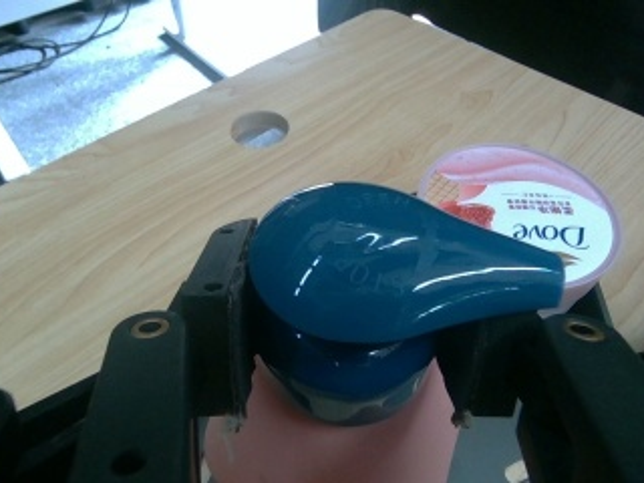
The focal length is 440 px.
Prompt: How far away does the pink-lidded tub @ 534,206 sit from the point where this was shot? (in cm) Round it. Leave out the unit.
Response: 22

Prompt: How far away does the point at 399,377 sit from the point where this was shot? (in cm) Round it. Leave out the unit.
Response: 9

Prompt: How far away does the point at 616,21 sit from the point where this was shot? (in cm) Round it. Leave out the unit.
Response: 105

